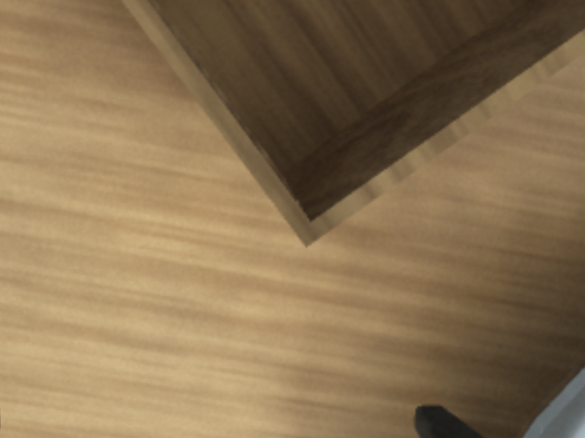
Prompt: What's the distance to the spot at (160,386) from the camera position? (Unit: inches)
Response: 6.2 inches.

Prompt: Pick the nearer of the spot at (111,140) and the spot at (308,202).
Response: The spot at (308,202).

Prompt: Say how far the spot at (579,119) is from the spot at (308,202). (Unit: inches)
Response: 3.2 inches.

